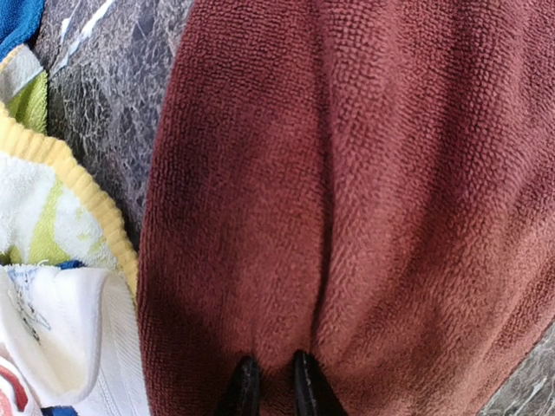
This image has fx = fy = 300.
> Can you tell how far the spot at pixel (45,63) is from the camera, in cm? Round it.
10
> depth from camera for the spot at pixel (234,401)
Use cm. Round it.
6
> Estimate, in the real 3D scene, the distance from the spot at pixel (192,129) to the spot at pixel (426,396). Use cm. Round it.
11
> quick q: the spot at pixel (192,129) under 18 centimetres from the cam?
yep
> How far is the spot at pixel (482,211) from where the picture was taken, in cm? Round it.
6
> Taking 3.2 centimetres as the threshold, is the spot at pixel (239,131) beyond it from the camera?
yep
